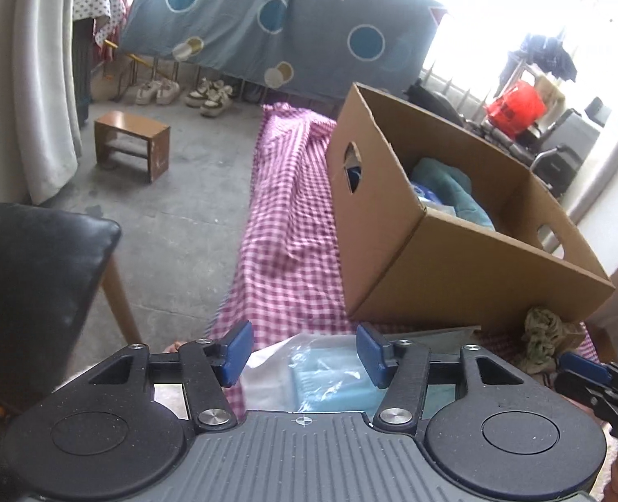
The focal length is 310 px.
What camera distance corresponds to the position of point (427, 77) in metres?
1.504

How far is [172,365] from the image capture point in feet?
0.284

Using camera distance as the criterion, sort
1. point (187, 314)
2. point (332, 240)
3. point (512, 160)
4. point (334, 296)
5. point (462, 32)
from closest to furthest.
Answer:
point (334, 296)
point (332, 240)
point (512, 160)
point (187, 314)
point (462, 32)

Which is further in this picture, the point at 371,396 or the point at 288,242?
the point at 288,242

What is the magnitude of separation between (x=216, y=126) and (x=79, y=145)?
2.280 feet

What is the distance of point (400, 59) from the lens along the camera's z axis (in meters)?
1.420

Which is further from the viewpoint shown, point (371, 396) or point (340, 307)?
point (340, 307)

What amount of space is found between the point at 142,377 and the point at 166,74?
198.9 cm

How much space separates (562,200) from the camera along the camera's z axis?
983 millimetres

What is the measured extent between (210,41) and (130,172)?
94.6 centimetres

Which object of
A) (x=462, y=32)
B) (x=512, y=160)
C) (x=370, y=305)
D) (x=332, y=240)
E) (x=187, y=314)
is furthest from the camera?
(x=462, y=32)

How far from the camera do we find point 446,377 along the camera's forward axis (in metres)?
0.083

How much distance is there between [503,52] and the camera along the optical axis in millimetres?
1282

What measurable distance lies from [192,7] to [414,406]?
1.885 meters

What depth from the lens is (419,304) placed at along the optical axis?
236 millimetres

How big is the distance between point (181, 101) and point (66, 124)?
2.961 feet

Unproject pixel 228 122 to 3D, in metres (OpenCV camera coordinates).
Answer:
(-0.414, -0.669, 1.460)

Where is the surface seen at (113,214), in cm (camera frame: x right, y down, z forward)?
(-62.8, -11.9, 84.6)

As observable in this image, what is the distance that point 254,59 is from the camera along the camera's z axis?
1452 millimetres

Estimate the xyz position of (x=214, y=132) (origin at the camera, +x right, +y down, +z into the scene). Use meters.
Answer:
(-0.451, -0.569, 1.349)

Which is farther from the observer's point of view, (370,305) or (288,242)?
(288,242)

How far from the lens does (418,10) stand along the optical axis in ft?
3.910

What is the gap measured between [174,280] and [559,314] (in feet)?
2.718
